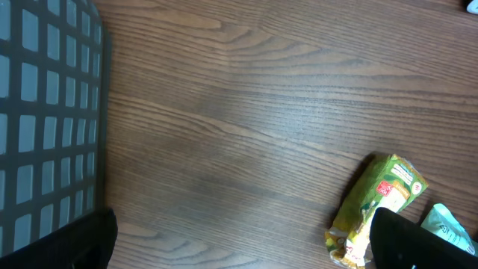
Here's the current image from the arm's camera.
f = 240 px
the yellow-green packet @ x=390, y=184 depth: 26 centimeters
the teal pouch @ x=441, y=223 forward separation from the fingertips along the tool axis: 15 centimeters
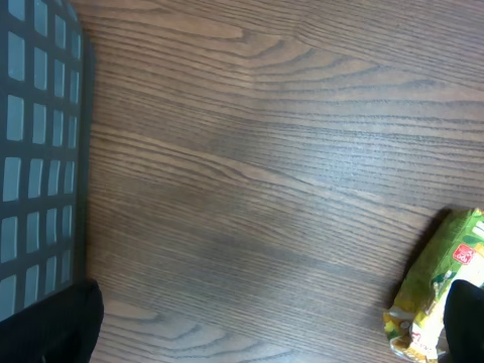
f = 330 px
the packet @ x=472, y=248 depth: 26 centimeters
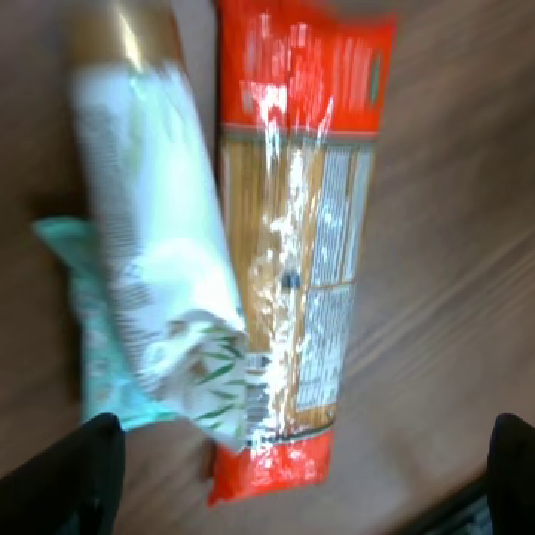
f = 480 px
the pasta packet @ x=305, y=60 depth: 22 centimeters
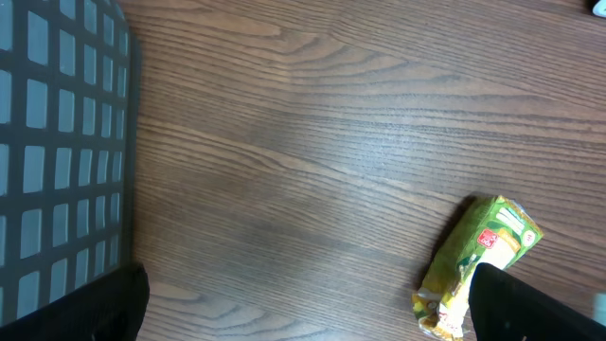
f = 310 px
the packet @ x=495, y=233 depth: 26 centimeters
